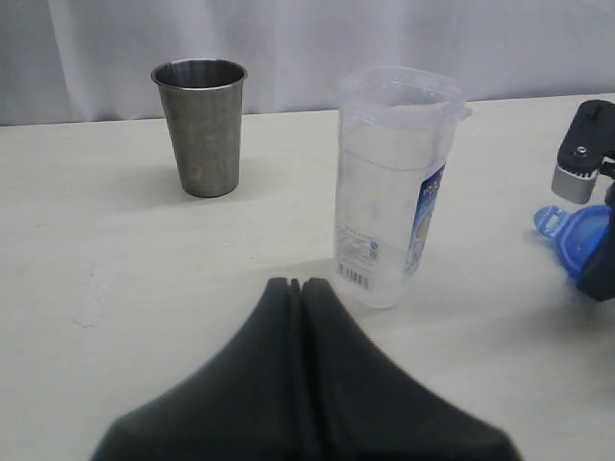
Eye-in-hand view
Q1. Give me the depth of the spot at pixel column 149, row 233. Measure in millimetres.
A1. 452 mm

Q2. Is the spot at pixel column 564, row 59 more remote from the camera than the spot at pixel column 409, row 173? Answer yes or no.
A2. Yes

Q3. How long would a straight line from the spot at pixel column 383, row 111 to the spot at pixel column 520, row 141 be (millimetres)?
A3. 448 mm

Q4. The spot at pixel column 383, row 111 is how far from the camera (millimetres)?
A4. 275 mm

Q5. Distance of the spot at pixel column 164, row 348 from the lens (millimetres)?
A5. 341 mm

